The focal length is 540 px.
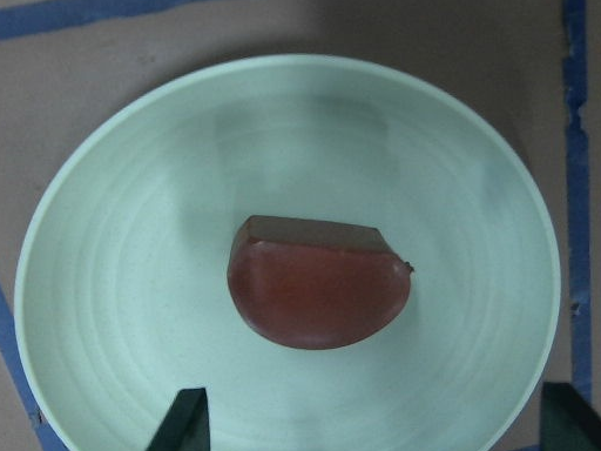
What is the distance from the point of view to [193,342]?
8.83 inches

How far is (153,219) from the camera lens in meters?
0.203

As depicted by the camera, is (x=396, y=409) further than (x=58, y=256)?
Yes

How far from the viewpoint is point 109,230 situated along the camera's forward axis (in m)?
0.200

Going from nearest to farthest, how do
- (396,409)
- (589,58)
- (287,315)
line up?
(287,315) < (589,58) < (396,409)

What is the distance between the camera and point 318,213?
8.25 inches

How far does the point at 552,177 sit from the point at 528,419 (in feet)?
0.399

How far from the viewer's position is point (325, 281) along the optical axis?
0.180 metres

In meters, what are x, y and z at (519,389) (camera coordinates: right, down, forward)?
(0.089, 0.067, 0.219)

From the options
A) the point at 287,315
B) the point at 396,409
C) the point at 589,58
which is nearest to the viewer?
the point at 287,315

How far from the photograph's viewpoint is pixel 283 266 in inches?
6.99

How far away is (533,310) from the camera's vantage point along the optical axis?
21.3 centimetres

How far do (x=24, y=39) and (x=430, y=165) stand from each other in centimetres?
14.8

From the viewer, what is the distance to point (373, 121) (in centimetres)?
19.4

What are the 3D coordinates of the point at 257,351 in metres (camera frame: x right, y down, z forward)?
(-0.018, 0.052, 0.228)

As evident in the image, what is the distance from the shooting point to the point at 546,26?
196 mm

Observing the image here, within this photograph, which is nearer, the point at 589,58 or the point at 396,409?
the point at 589,58

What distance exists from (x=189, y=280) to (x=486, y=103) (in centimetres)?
13.4

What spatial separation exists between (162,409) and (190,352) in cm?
2.6

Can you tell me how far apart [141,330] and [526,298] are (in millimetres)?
153

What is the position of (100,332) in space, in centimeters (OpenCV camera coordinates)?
(-7.5, 4.0, 21.1)

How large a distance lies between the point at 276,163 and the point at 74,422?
4.80 inches

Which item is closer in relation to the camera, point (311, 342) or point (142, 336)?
point (311, 342)
